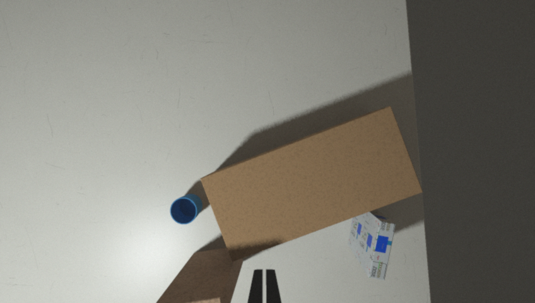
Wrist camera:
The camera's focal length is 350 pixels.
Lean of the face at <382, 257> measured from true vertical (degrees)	90°
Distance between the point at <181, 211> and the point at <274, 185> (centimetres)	18.0 cm
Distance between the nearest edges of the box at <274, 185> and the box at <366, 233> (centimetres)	0.5 cm
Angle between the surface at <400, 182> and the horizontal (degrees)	0°
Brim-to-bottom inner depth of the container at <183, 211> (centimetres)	3.8 cm
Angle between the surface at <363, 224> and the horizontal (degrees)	90°
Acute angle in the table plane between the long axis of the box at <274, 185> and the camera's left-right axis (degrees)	21°
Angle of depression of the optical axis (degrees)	87°
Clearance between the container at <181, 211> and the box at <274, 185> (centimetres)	3.4 cm
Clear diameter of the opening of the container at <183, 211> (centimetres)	3.6 cm
